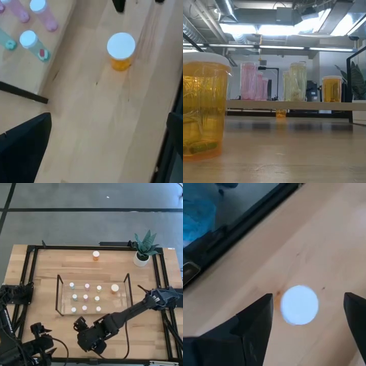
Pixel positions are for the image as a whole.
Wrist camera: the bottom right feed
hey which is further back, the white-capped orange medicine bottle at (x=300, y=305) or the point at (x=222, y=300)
the point at (x=222, y=300)
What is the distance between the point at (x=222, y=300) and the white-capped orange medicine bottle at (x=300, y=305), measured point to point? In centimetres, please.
around 11.8cm
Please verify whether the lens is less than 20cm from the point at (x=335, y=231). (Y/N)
N
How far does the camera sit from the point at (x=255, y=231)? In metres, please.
around 0.267m
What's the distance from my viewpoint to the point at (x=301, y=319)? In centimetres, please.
around 18.6cm
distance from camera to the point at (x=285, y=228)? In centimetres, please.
around 27.3cm
